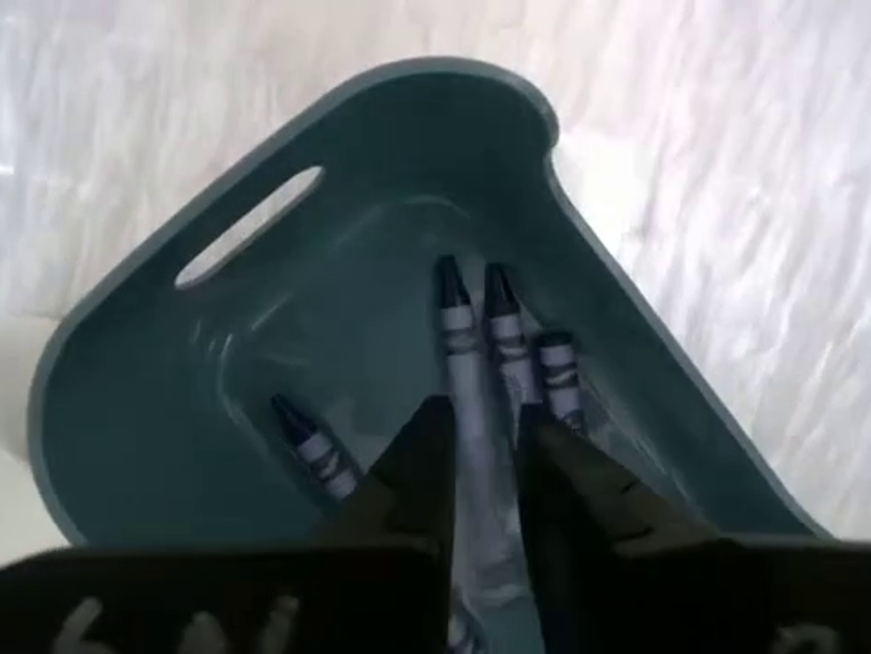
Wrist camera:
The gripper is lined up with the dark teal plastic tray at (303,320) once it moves 4.3 centimetres left and 0.6 centimetres up.
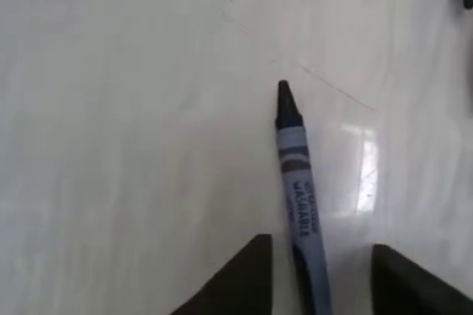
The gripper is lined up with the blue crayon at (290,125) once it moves 0.8 centimetres left and 3.7 centimetres up.
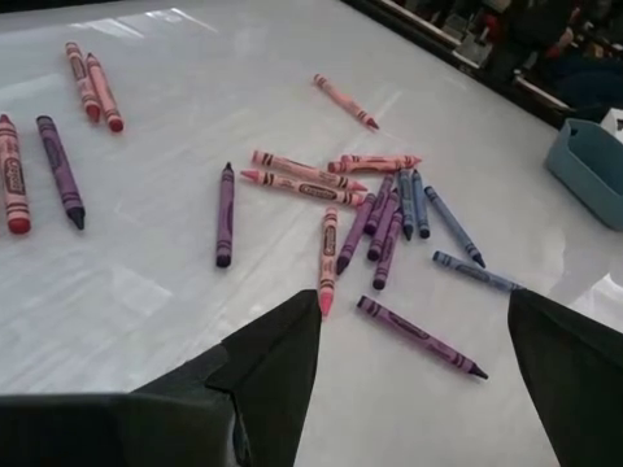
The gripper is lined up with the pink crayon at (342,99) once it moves 4.4 centimetres left and 4.1 centimetres up.
